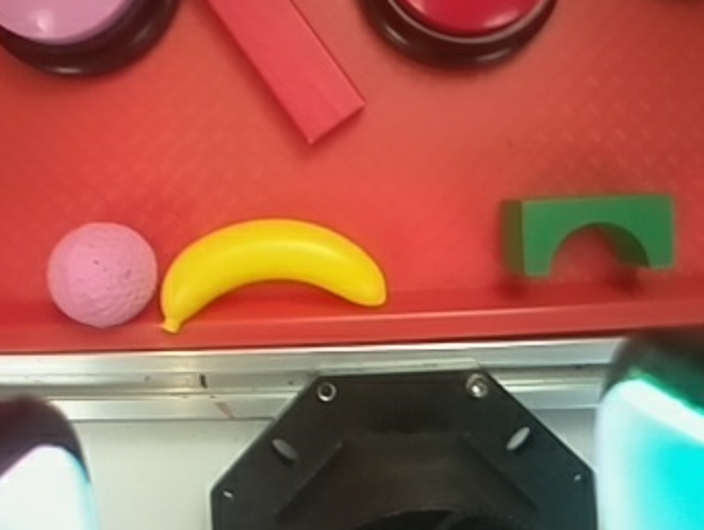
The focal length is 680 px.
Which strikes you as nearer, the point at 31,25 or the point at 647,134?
the point at 31,25

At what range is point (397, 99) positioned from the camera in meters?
0.285

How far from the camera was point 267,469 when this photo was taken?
0.271 m

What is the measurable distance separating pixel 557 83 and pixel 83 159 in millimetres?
206

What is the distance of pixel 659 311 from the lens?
28.1 centimetres

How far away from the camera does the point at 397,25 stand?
269 millimetres

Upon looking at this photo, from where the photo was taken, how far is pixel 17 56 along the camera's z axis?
0.894 feet

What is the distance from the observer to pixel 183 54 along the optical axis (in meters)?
0.280

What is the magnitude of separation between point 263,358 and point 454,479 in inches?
3.77

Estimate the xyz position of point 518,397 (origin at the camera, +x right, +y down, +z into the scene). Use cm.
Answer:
(6.9, 5.5, 28.6)

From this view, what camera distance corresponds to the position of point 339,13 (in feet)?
0.924

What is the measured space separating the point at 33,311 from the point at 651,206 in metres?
0.256

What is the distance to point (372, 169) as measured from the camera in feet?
0.940

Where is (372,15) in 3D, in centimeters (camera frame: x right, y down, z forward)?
(0.9, -10.3, 27.4)

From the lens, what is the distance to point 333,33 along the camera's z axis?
11.10 inches

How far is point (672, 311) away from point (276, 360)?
166mm

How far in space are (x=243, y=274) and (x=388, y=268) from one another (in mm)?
62

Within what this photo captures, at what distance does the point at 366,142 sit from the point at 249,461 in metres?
0.137

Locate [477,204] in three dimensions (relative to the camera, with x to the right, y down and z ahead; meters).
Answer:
(0.053, -0.025, 0.289)
